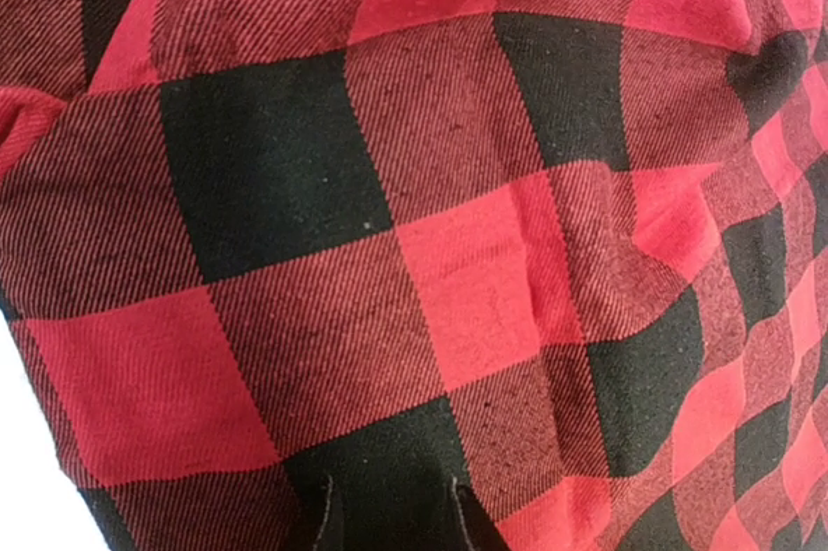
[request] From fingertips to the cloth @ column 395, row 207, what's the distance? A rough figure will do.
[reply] 6 centimeters.
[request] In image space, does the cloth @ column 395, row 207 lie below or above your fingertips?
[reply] Above.
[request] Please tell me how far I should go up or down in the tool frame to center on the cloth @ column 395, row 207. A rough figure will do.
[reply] Up 6 centimeters.
